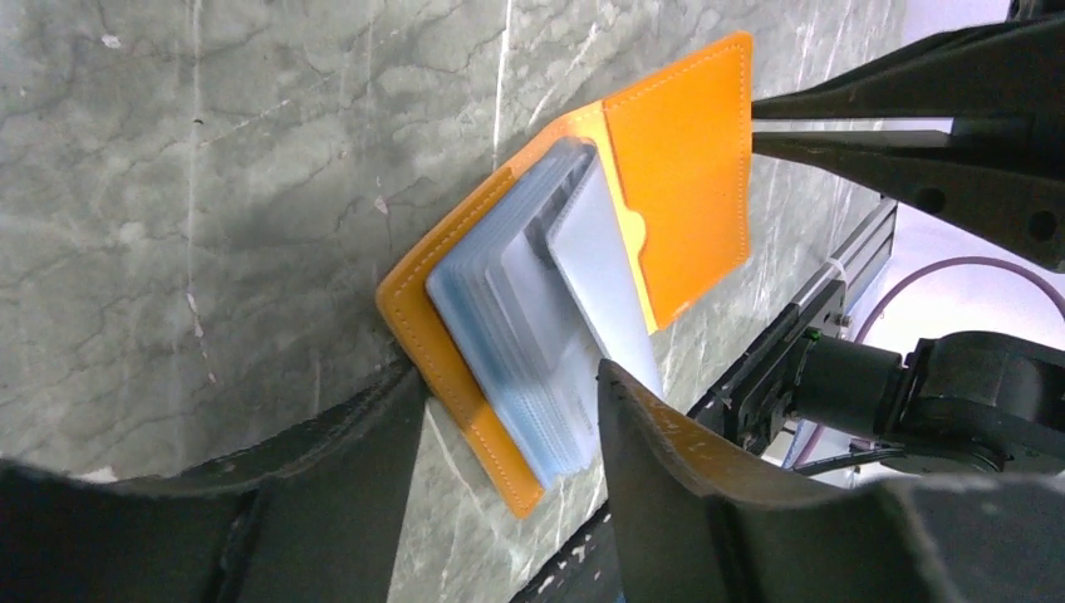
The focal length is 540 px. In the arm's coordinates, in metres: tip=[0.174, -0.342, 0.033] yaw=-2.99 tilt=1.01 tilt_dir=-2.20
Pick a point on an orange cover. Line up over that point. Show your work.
Orange cover: at (667, 131)
Spot straight below the gripper: (509, 368)
Offset right in the picture: about 0.072 m
Offset up in the picture: about 0.067 m
Picture right, in the arm's axes = (cos(yaw), sin(yaw)) = (cos(-2.99), sin(-2.99)) = (-0.989, -0.151)
Picture up, in the arm's axes = (-sin(yaw), cos(yaw)) = (0.151, -0.989)
Move = offset right * picture right + offset up * picture up = 0.072 * (-0.989, -0.151) + 0.067 * (0.151, -0.989) = (-0.061, -0.077) m
Target = tip + move = (0.174, -0.342) + (-0.061, -0.077) = (0.113, -0.419) m
Distance to move = sqrt((-0.061)^2 + (-0.077)^2) = 0.098 m
Already lined up (within 0.02 m)? 0.098 >= 0.02, so no
